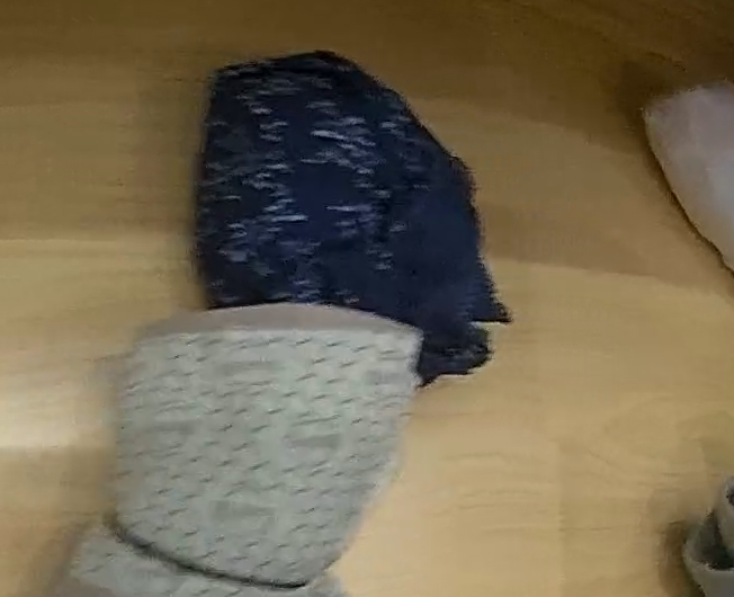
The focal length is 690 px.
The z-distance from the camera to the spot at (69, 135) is 0.176 metres.
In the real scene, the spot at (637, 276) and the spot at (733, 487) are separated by 0.086 metres, point to point.
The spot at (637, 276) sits 0.244 metres from the camera.
